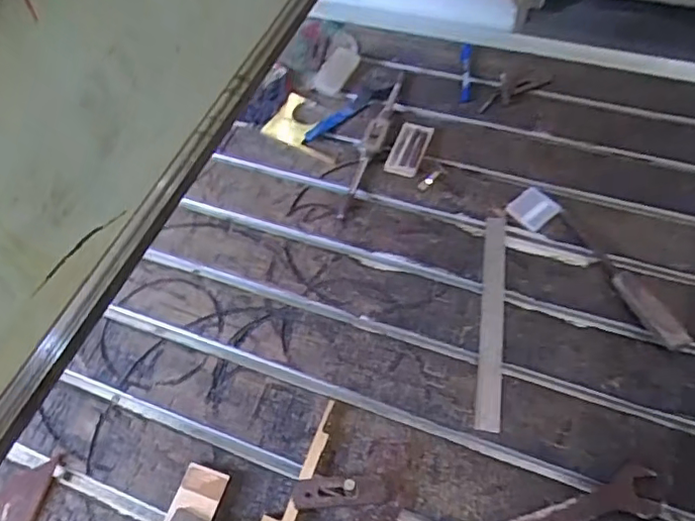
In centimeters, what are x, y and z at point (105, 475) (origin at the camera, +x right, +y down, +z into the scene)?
(-27.5, 24.4, 63.3)

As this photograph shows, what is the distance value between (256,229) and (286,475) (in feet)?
1.15

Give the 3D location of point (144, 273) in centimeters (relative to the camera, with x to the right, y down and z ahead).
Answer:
(-28.2, 1.8, 77.7)

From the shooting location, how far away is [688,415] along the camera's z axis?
2.109ft

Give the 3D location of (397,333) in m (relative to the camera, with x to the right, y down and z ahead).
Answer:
(0.063, 0.093, 0.718)

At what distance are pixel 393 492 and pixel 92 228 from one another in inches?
16.48

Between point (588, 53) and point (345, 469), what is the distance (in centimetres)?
83.9

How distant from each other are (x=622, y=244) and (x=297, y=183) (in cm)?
46.1

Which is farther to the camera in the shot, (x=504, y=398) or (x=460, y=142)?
(x=460, y=142)

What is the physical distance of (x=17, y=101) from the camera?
0.29 m

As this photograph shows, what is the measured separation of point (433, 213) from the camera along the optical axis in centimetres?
82.5

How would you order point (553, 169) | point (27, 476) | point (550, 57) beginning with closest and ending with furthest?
point (27, 476), point (553, 169), point (550, 57)

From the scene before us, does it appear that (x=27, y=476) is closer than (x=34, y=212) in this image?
No

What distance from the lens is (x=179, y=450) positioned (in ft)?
2.12

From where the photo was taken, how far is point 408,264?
775mm

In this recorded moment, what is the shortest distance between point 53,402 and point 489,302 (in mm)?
559

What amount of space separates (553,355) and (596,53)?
2.043ft

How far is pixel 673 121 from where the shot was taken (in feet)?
2.97

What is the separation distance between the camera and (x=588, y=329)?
710mm

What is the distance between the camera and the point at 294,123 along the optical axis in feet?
3.03

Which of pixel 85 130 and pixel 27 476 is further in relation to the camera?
pixel 27 476

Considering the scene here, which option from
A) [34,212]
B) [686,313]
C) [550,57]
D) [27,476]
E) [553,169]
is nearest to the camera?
[34,212]

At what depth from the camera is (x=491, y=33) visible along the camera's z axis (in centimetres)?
110.9
